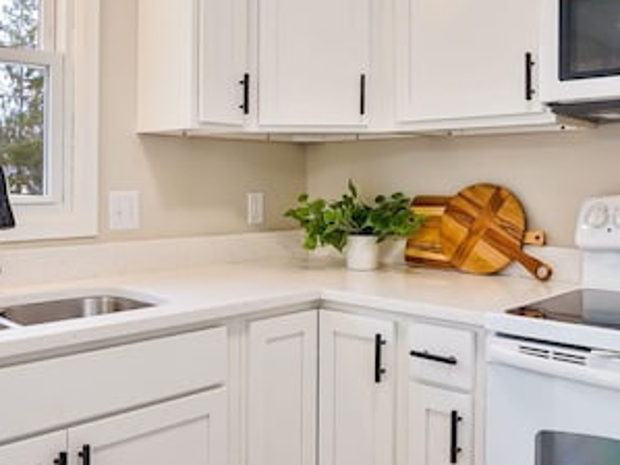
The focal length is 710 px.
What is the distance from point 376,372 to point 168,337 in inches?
22.3

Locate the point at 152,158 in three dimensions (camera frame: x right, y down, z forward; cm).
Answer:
(-53, -25, 234)

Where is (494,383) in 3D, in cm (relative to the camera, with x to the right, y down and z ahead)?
(41, 33, 162)

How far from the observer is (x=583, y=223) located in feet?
6.47

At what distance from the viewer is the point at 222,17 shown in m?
2.16

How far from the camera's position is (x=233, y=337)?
1.81 metres

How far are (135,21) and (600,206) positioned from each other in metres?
1.53

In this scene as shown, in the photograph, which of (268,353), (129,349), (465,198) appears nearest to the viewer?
(129,349)

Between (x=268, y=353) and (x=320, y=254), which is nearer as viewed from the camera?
(x=268, y=353)

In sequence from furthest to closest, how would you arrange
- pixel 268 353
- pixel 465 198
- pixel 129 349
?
pixel 465 198 → pixel 268 353 → pixel 129 349

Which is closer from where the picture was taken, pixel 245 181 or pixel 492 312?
pixel 492 312

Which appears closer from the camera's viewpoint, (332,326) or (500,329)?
(500,329)

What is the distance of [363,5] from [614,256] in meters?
1.08

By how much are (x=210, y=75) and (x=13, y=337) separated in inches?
41.7

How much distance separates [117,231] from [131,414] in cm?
81

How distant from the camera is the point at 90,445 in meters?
1.51

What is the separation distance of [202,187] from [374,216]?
0.61 meters

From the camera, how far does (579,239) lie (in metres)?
1.97

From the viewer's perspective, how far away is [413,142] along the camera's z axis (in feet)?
8.37

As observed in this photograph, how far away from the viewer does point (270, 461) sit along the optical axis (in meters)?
1.92

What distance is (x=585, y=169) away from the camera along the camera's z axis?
7.02ft

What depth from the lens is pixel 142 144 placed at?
2.31 metres

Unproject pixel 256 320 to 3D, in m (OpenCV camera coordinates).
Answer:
(-0.14, 0.23, 1.85)
